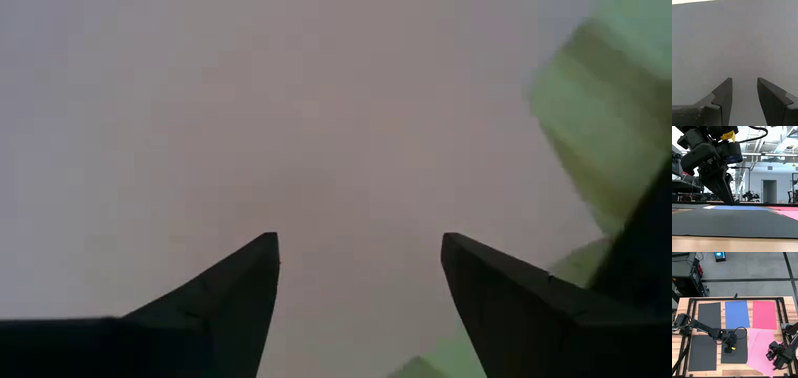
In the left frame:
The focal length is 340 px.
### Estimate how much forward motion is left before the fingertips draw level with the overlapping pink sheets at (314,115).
6.1 centimetres

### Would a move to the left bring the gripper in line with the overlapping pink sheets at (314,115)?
Yes

